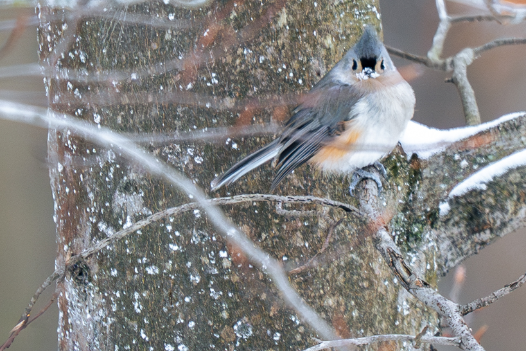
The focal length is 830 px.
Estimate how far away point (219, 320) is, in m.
0.42
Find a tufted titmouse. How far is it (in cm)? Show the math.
Position in the image: (340, 117)
Edge pixels: (211, 188), (401, 76)
Span in the image = sqrt((401 - 211)**2 + (188 - 76)**2) = 221 px
Real span ~ 12.6 cm
Depth = focal length * real span / span in the image = 830 * 12.6 / 221 = 47.3 cm
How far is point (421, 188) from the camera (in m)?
0.49
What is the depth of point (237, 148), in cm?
44.0
